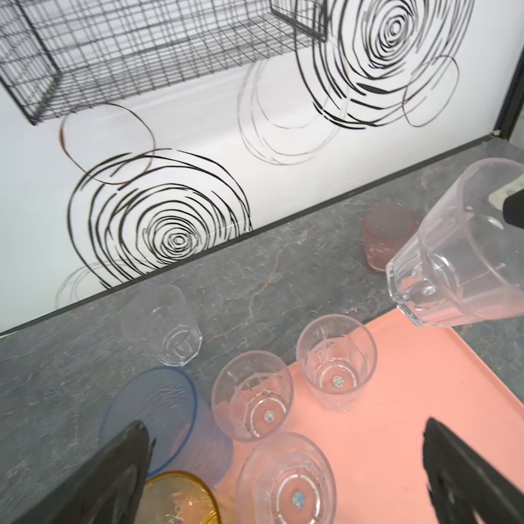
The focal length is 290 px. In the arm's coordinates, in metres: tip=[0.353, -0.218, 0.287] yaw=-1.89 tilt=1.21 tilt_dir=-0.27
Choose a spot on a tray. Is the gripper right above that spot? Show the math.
Tray: at (437, 408)
Where the gripper would land: (322, 516)
Offset right in the picture ≈ 0.143 m
Offset up in the picture ≈ 0.088 m
Picture right, in the arm's axes = (cos(yaw), sin(yaw)) = (cos(-1.89), sin(-1.89)) = (-0.314, -0.949)
Picture up, in the arm's axes = (-sin(yaw), cos(yaw)) = (0.949, -0.314)
Move = offset right * picture right + offset up * picture up = 0.143 * (-0.314, -0.949) + 0.088 * (0.949, -0.314) = (0.039, -0.163) m
Target = tip + move = (0.353, -0.218) + (0.039, -0.163) = (0.392, -0.381) m
Length of the move = sqrt(0.039^2 + (-0.163)^2) = 0.168 m
Lined up (within 0.02 m)? 0.168 >= 0.02, so no
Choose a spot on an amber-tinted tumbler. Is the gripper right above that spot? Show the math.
Amber-tinted tumbler: at (178, 499)
Where the gripper would land: (322, 516)
Offset right in the picture ≈ -0.098 m
Offset up in the picture ≈ 0.002 m
Picture right, in the arm's axes = (cos(yaw), sin(yaw)) = (cos(-1.89), sin(-1.89)) = (-0.314, -0.949)
Picture up, in the arm's axes = (-sin(yaw), cos(yaw)) = (0.949, -0.314)
Move = offset right * picture right + offset up * picture up = -0.098 * (-0.314, -0.949) + 0.002 * (0.949, -0.314) = (0.033, 0.092) m
Target = tip + move = (0.353, -0.218) + (0.033, 0.092) = (0.386, -0.126) m
Length of the move = sqrt(0.033^2 + 0.092^2) = 0.098 m
Lined up (within 0.02 m)? 0.098 >= 0.02, so no
